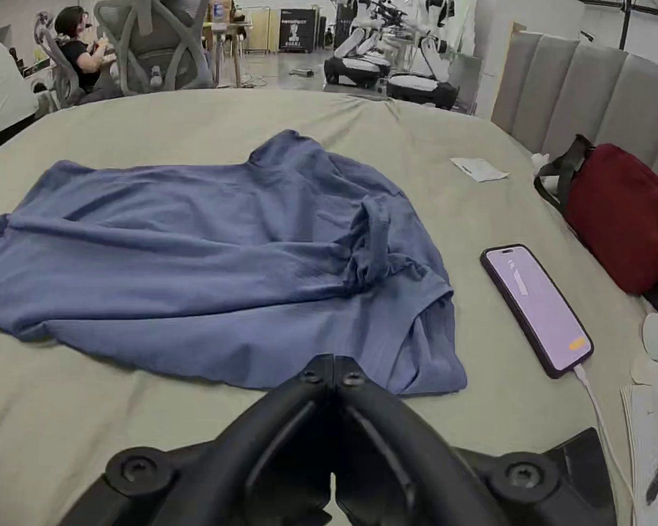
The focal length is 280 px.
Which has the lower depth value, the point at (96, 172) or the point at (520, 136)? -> point at (96, 172)
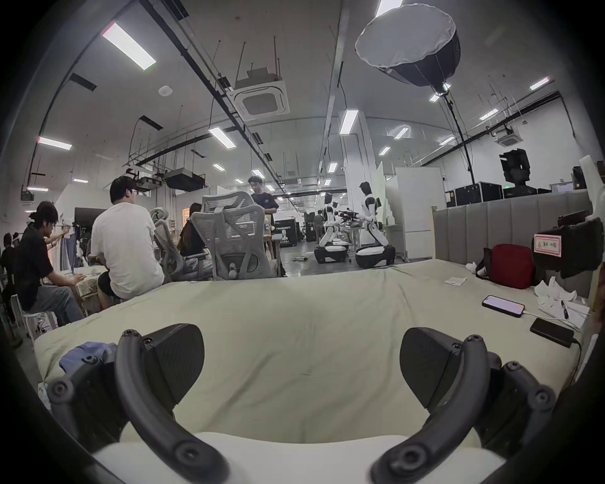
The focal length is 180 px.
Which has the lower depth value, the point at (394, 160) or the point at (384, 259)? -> point at (384, 259)
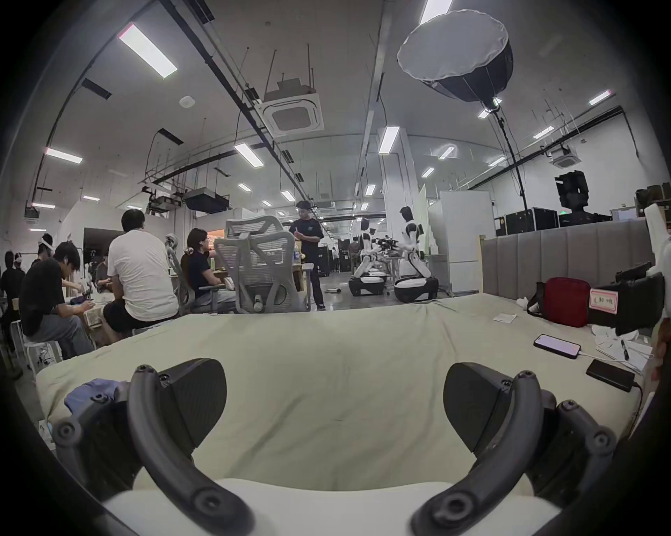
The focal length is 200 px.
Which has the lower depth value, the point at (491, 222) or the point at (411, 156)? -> point at (491, 222)
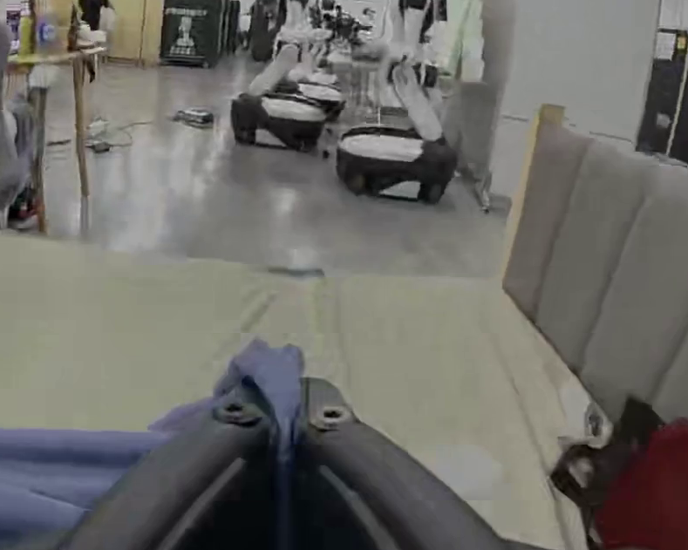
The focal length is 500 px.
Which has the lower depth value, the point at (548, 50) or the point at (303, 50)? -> point at (548, 50)
